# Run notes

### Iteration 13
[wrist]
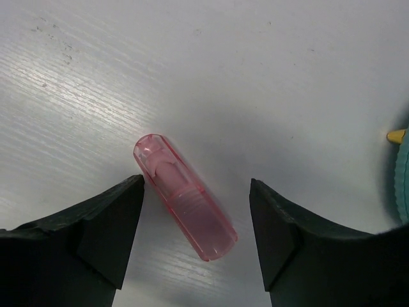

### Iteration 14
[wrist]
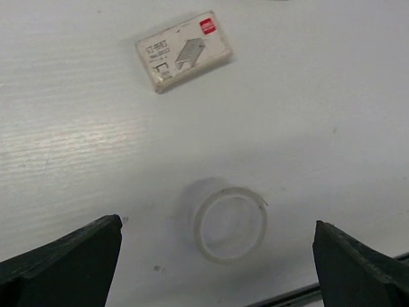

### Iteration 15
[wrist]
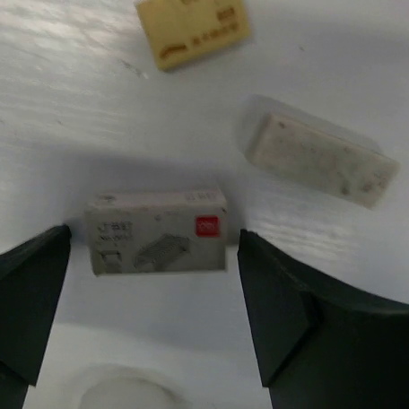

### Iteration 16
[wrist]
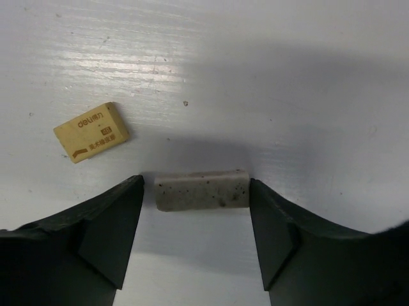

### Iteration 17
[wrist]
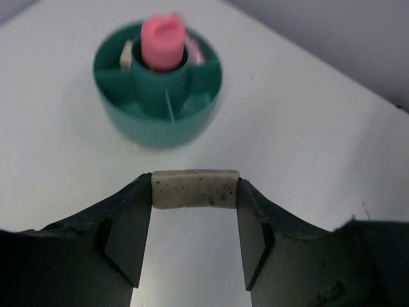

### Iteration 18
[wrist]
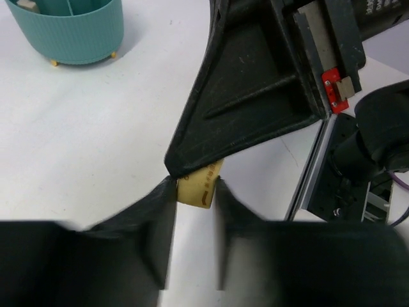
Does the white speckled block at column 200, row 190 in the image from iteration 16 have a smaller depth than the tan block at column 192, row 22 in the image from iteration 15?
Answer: no
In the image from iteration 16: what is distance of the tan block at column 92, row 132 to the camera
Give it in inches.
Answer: 5.1 inches
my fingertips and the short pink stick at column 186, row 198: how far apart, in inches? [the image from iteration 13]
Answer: 0.4 inches
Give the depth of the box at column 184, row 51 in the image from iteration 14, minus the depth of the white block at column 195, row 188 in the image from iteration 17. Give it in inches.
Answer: 2.9 inches
